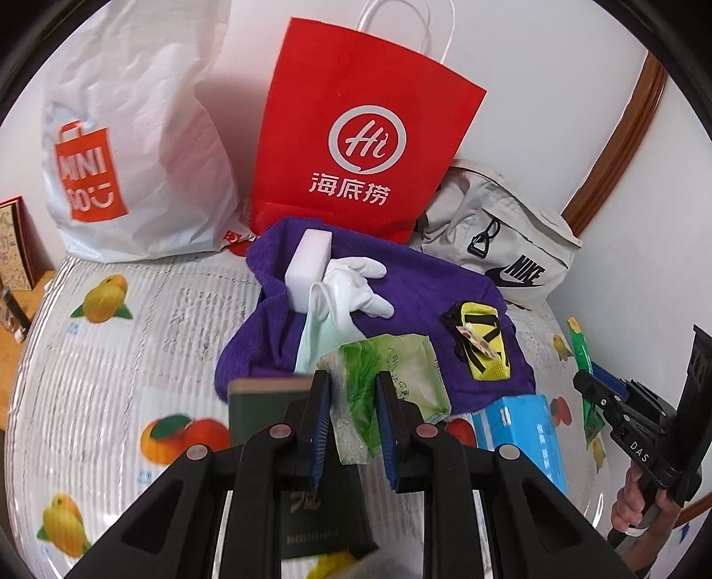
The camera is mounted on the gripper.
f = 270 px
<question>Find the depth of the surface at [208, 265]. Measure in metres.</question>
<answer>0.28 metres, roughly.</answer>
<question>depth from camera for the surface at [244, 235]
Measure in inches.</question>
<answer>Maybe 13 inches.</answer>
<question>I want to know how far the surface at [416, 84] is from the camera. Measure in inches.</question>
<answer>Estimated at 8 inches.</answer>
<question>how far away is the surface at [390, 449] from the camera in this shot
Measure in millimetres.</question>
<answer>Roughly 72 millimetres.</answer>
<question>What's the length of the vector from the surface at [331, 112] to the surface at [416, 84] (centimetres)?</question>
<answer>Looks like 10 centimetres.</answer>
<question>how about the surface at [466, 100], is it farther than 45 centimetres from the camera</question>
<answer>Nope</answer>
